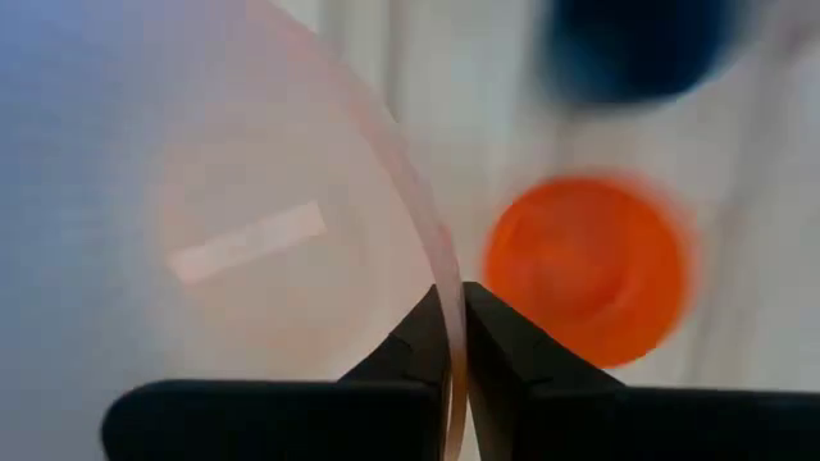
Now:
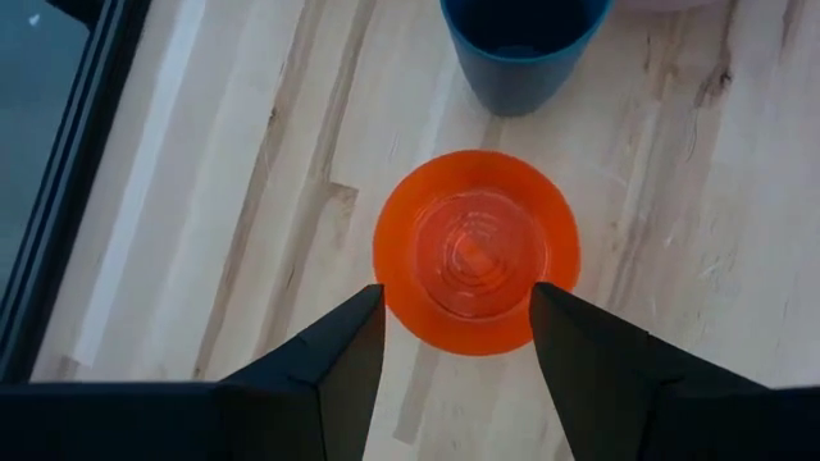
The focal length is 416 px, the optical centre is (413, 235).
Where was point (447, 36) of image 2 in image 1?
[483, 67]
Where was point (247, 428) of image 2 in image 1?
on the gripper
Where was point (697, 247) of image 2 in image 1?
[794, 247]
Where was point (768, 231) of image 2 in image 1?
out of view
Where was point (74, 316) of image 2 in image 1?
hidden
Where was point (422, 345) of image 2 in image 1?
hidden
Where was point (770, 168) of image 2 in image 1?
out of view
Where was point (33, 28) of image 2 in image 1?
out of view
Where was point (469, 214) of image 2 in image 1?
[549, 259]
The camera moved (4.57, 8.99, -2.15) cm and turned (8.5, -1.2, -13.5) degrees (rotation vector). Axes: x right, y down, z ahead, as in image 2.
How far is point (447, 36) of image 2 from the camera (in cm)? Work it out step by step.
In image 1: (483, 67)
Lens distortion: small
Without the rotation = (483, 67) rotated by (-8.5, 1.2, 13.5) degrees = (518, 155)
Parallax in y = 155 - 36 = 119 px
Pixels from centre = 155 - 235 = -80 px
Depth = (focal length * move down - pixels from centre * move ahead) / parallax = (416 * 8.99 - (-80) * (-2.15)) / 119 = (3739.84 - 172) / 119 = 3567.84 / 119 = 30.0 cm
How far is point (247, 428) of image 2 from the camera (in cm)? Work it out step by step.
In image 1: it moves with the camera, so can't triangulate
Estimated depth ≈ 3.8 cm
